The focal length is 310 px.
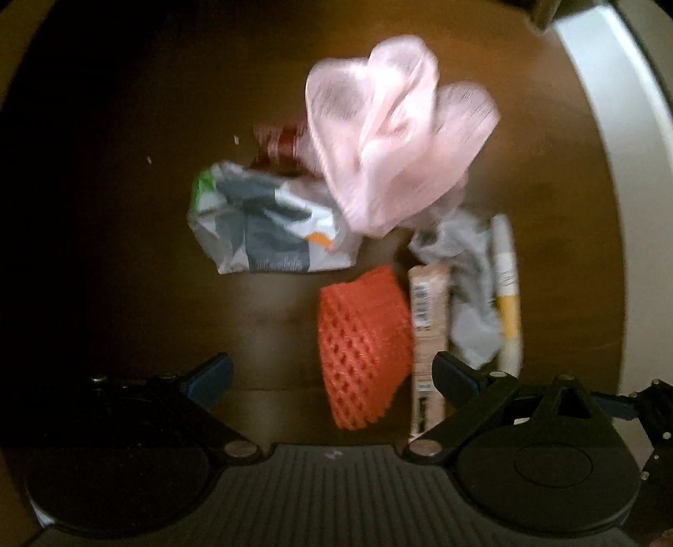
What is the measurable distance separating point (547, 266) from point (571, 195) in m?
0.08

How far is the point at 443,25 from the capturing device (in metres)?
0.23

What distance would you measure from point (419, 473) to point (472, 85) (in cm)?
29.9

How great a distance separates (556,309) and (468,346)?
10.6 cm

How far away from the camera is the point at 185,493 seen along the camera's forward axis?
0.04m

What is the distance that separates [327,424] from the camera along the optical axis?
209 mm

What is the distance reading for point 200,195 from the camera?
171 mm

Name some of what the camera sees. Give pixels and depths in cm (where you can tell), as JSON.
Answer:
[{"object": "dark brown table", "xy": [126, 211], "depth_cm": 20.9}, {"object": "pink plastic bag", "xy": [391, 143]}, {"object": "brown bottle", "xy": [282, 143], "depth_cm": 19.1}, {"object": "crumpled printed wrapper", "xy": [265, 227], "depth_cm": 18.9}, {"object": "beige stick packet", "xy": [427, 333]}, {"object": "white-and-yellow tube", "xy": [507, 295], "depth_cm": 20.5}]

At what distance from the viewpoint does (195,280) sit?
0.21m

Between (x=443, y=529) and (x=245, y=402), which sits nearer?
(x=443, y=529)

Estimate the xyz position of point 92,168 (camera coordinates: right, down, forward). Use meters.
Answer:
(-0.223, -0.104, 0.210)

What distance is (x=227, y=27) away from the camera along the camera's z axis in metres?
0.22

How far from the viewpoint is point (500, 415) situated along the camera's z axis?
7.2 centimetres

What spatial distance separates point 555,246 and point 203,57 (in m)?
0.36

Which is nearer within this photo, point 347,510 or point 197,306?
point 347,510

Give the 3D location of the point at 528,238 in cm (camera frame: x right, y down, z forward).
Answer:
(16.1, -3.6, 22.0)

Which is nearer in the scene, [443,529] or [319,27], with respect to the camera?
[443,529]

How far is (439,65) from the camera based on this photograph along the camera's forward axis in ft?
0.73
